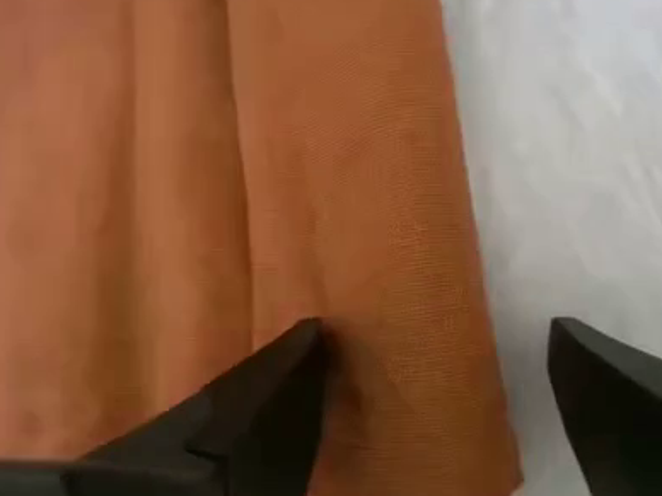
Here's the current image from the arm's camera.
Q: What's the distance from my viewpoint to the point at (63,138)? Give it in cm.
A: 14.2 cm from the camera.
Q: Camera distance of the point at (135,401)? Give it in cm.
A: I'd estimate 12.9 cm.
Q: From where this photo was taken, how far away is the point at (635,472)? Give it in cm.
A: Its depth is about 7.3 cm.
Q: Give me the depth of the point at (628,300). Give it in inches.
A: Approximately 4.0 in.
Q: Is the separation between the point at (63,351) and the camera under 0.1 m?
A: No
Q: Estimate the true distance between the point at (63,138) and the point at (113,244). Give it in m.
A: Just about 0.030 m.
